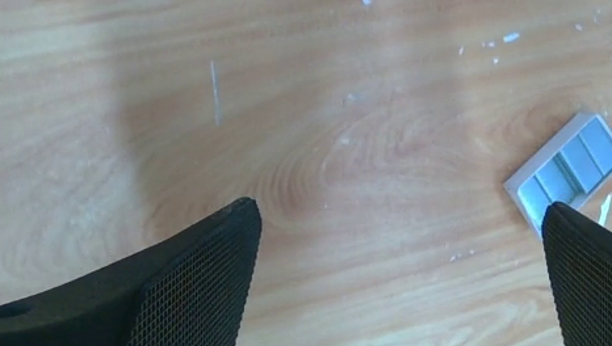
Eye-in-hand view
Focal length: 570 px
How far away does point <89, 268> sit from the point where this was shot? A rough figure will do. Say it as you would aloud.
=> Twenty-two centimetres
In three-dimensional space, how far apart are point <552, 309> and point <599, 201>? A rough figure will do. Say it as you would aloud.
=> Six centimetres
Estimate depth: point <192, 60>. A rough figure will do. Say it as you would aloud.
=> Twenty-two centimetres
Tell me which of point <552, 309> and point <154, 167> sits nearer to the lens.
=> Point <154, 167>
